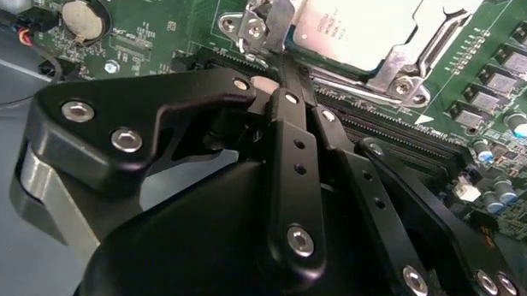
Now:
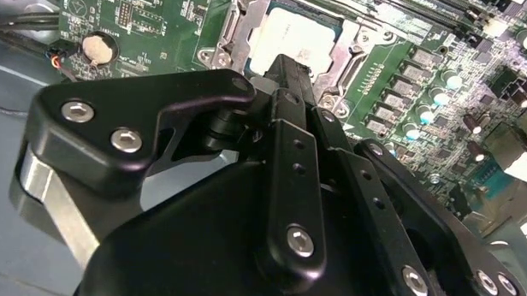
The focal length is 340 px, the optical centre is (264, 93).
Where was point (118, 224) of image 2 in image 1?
on the gripper
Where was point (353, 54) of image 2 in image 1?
[448, 15]
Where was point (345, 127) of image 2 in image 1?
[419, 120]
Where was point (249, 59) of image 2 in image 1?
[292, 26]
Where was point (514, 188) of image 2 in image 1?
out of view
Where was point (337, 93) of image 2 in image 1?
[417, 73]
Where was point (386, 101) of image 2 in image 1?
[490, 83]
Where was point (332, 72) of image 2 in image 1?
[413, 43]
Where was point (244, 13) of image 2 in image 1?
out of view
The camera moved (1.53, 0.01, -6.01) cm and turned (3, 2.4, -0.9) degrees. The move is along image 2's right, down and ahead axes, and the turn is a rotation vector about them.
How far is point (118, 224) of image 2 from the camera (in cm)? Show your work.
In image 1: it moves with the camera, so can't triangulate
Depth by eye ~ 6.4 cm
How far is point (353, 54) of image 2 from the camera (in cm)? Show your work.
In image 1: (448, 15)
Lens distortion: small
Corrected for the turn = (448, 15) rotated by (-3, -2.4, 0.9) degrees = (429, 38)
Shift in x = 429 - 353 = 76 px
Pixels from centre = 429 - 264 = 165 px
Depth = (focal length * move right - pixels from centre * move ahead) / shift = (340 * 1.53 - 165 * (-6.01)) / 76 = (520.2 - (-991.65)) / 76 = 1511.85 / 76 = 19.9 cm
